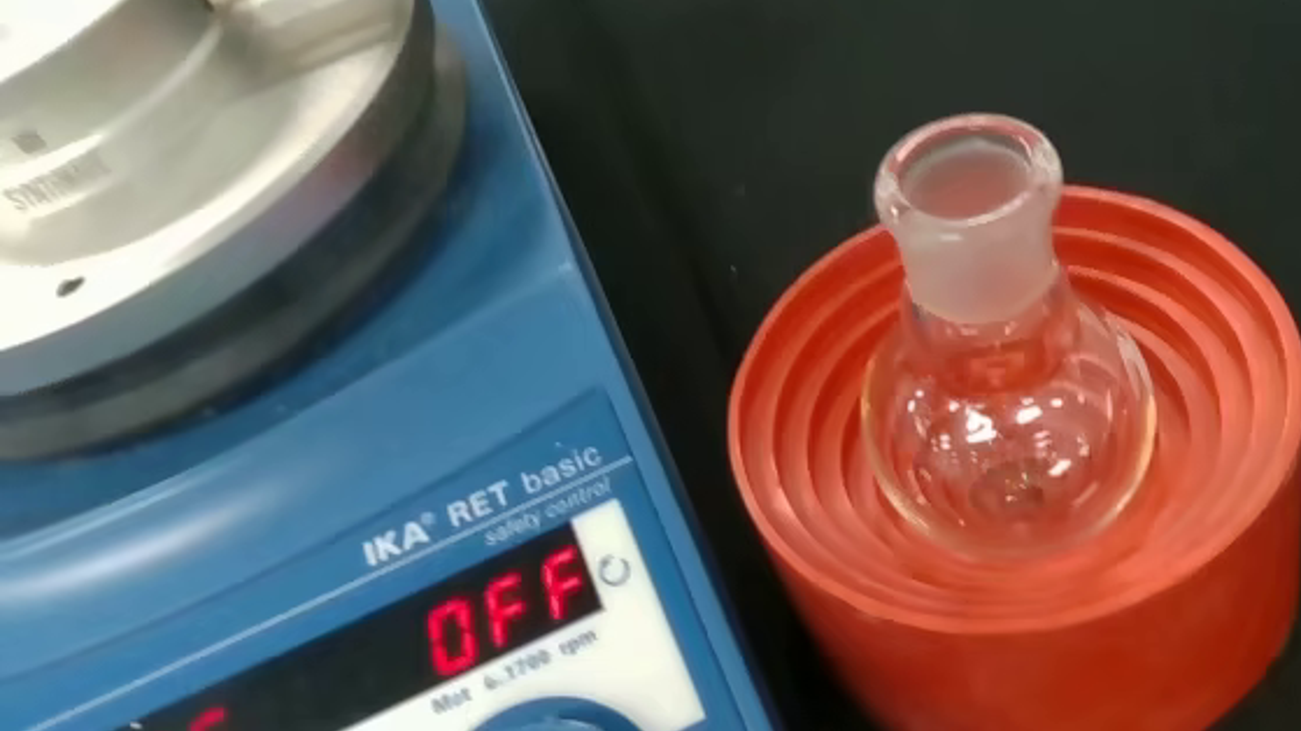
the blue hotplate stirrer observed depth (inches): 9.5
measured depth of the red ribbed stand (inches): 8.1
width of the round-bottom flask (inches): 1.5
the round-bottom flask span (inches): 2.8
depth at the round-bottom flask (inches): 8.8
